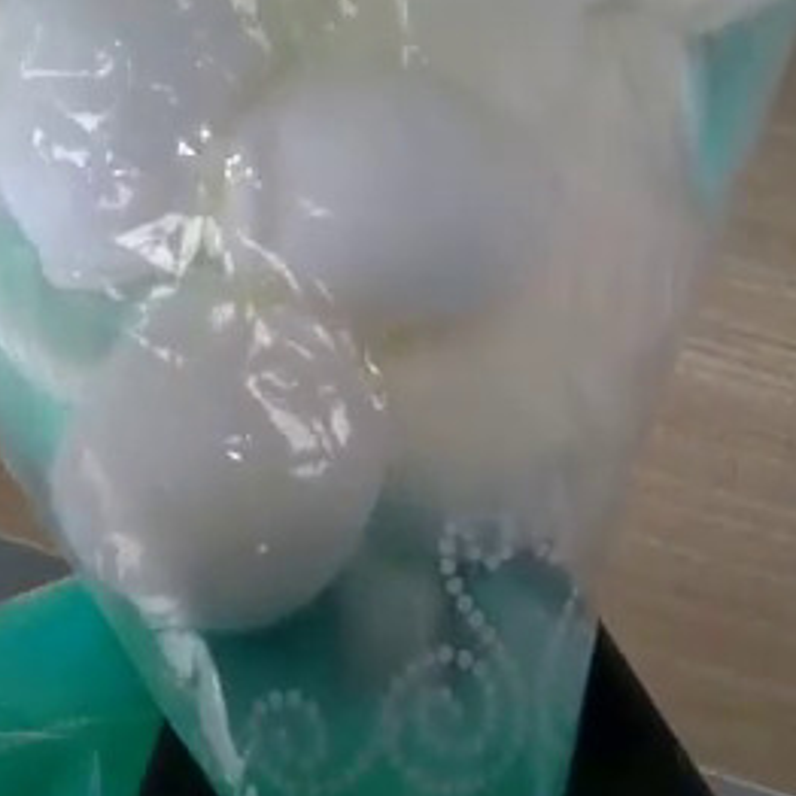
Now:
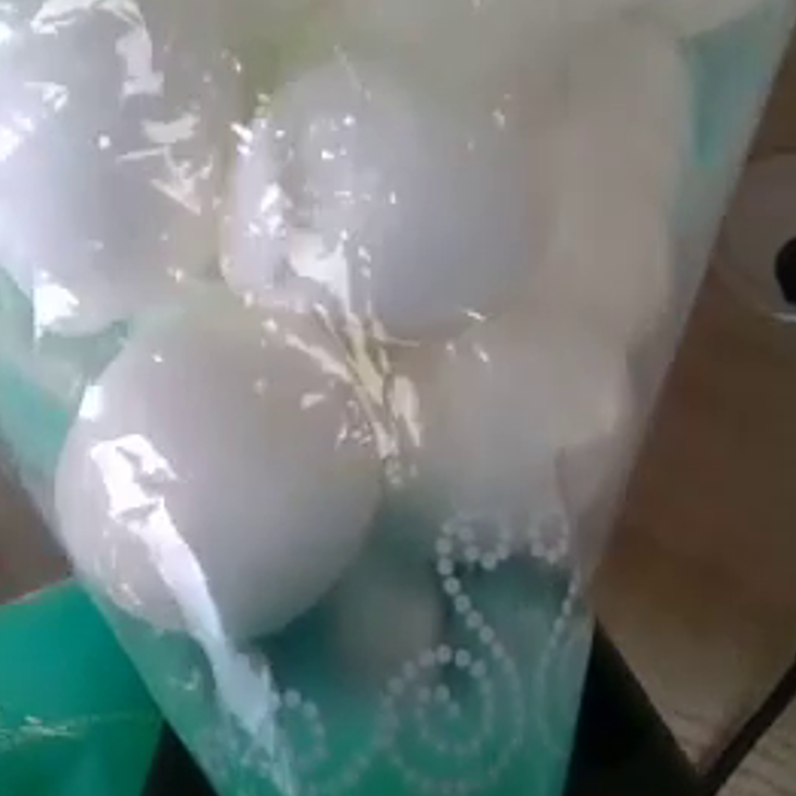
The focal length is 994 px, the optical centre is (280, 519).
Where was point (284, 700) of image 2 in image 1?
moved
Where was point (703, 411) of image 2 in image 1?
out of view
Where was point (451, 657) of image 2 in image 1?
moved
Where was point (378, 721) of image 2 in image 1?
moved
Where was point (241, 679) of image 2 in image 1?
moved
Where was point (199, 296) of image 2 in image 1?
moved
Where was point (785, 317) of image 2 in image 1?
out of view
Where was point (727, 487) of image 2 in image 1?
out of view
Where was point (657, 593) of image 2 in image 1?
out of view
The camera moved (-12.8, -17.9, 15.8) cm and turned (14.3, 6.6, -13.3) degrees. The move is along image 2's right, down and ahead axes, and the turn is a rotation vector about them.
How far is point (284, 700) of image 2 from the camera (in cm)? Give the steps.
Match in image 1: it moved, so can't triangulate
Estimated depth ≈ 7.1 cm
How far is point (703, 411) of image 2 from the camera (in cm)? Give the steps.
Match in image 1: out of view, so can't triangulate
Estimated depth ≈ 30.4 cm
